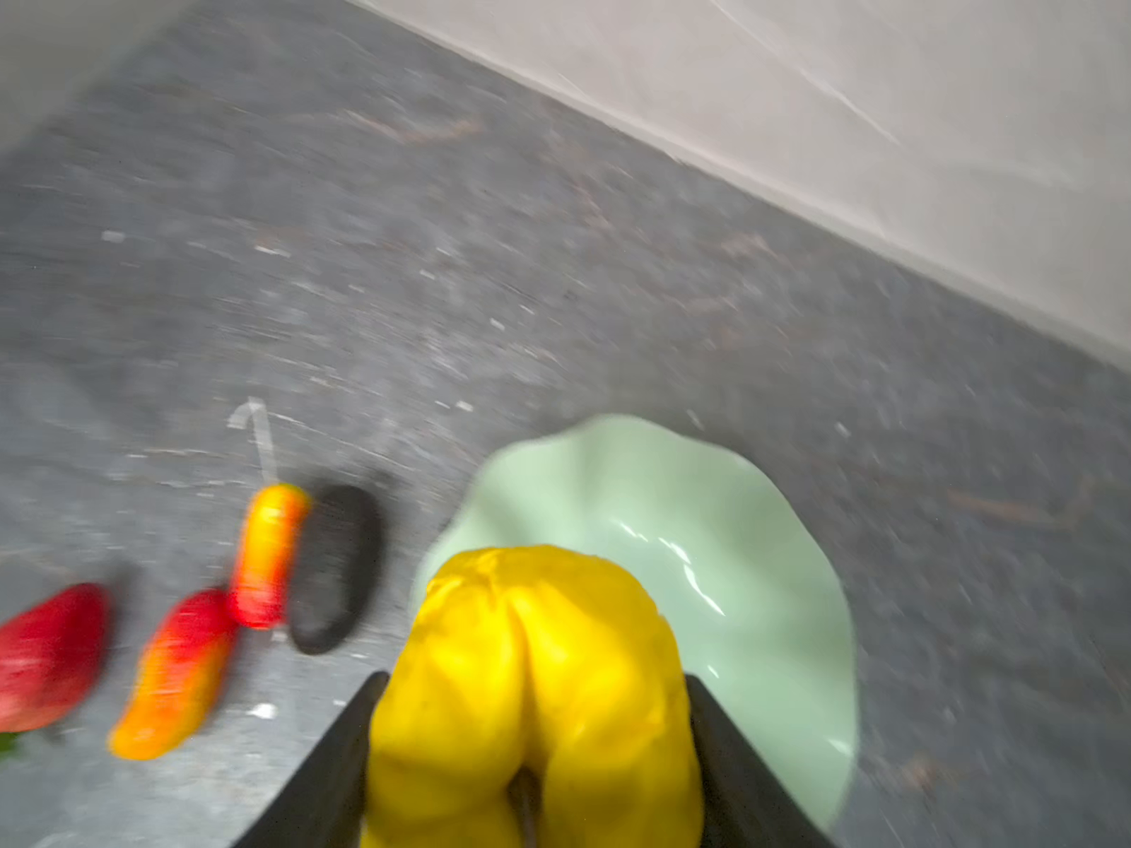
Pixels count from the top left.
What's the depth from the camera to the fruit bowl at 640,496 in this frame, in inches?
Approximately 12 in.

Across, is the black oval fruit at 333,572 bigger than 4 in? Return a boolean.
false

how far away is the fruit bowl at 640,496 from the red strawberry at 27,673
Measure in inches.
Just about 14 in.

